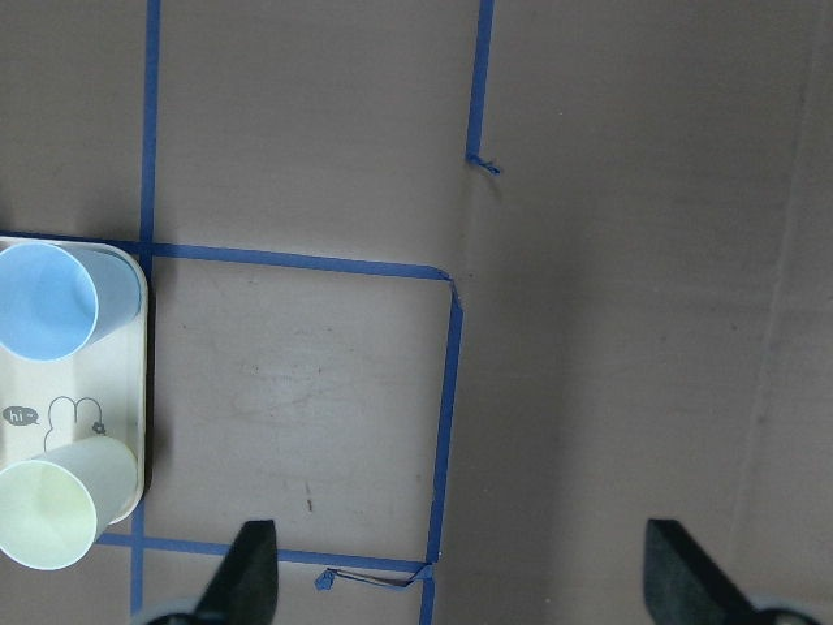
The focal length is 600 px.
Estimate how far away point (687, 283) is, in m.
0.455
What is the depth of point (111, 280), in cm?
40.8
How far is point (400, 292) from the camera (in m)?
0.459
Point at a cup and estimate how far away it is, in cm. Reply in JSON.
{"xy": [61, 495], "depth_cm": 46.6}
